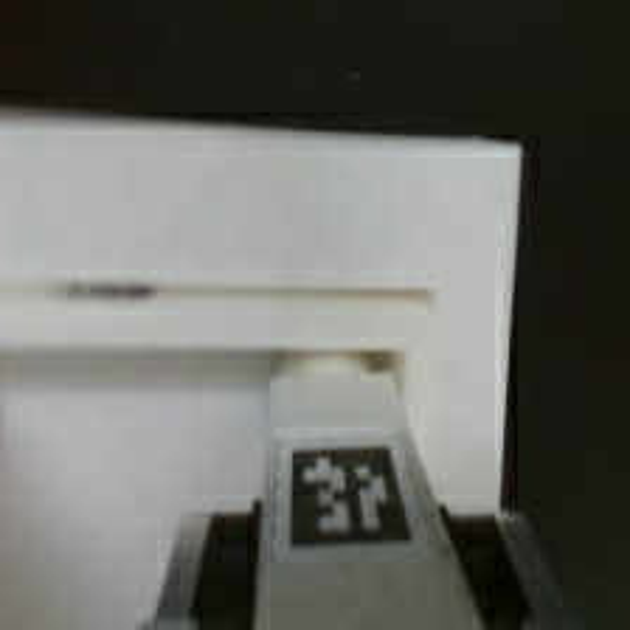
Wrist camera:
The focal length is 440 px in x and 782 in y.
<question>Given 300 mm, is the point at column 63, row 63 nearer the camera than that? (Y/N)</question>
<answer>Y</answer>
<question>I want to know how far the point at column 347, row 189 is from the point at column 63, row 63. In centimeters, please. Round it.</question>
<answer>around 8 cm</answer>
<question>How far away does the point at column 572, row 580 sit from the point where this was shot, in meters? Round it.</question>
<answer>around 0.16 m</answer>
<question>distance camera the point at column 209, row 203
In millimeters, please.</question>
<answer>around 104 mm</answer>
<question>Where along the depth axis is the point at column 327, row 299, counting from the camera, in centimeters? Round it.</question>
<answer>around 11 cm</answer>
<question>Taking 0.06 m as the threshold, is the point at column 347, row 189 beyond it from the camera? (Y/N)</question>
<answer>Y</answer>
